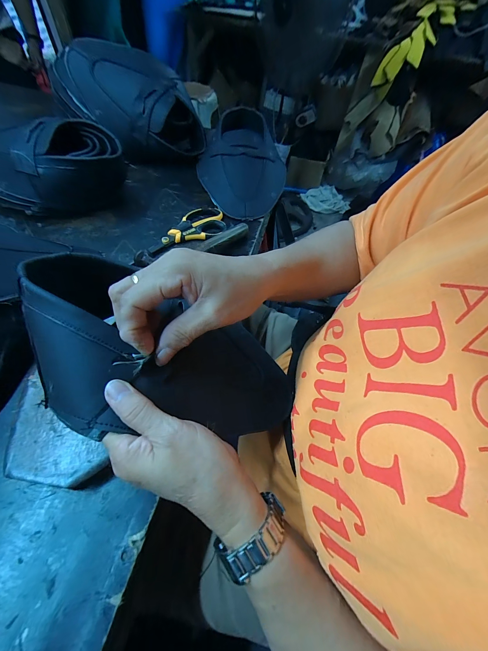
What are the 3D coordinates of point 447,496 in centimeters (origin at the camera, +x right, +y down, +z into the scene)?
(9.3, 7.8, 12.2)

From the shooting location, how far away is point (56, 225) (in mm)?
456

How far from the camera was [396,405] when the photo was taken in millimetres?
166

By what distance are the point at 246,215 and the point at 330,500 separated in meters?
0.458

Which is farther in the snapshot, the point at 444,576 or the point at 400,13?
the point at 400,13

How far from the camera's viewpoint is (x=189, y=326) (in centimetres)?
19.9

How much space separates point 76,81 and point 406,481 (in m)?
0.760

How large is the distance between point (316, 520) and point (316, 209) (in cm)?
185.0

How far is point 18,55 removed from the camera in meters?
1.265

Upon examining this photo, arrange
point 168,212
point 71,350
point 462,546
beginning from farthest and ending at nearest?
point 168,212, point 71,350, point 462,546

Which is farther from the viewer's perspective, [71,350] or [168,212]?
[168,212]

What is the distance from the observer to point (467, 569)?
0.367ft

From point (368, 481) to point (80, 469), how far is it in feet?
0.788

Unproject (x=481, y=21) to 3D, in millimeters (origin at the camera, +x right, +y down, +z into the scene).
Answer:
(1096, -1399, 1229)

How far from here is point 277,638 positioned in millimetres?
170

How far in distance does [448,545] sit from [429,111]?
81.32 inches

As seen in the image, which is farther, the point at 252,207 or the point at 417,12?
the point at 417,12

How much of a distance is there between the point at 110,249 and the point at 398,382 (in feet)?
1.446

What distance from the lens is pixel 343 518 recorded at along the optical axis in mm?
164

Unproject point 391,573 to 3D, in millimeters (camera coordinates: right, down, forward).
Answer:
(76, 128, 137)

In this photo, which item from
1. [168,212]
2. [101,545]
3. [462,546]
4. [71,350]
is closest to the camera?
[462,546]

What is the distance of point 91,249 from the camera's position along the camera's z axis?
16.92 inches

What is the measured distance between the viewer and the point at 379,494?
146 millimetres
